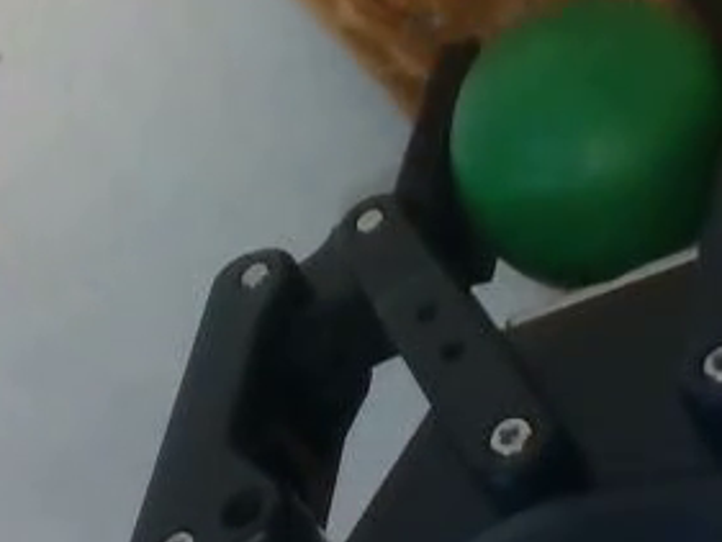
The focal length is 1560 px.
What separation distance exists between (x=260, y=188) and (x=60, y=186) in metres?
0.051

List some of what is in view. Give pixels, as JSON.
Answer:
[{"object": "ball", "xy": [584, 139]}]

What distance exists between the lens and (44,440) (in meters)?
0.463

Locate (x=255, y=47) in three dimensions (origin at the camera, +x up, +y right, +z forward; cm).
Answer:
(5.3, -2.5, 37.1)

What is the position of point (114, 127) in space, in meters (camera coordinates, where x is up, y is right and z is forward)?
(0.036, -0.061, 0.388)

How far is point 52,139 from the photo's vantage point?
0.392 metres

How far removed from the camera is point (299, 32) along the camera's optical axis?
368 mm

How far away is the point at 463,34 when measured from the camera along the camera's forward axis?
0.307 m

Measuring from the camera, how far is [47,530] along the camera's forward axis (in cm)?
48.9

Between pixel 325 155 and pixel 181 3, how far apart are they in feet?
0.176

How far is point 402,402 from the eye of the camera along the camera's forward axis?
44.9cm

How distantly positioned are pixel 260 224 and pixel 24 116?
0.065 metres

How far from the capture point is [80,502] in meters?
0.480

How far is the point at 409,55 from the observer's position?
0.299 meters

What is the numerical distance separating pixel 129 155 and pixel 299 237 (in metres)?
0.049
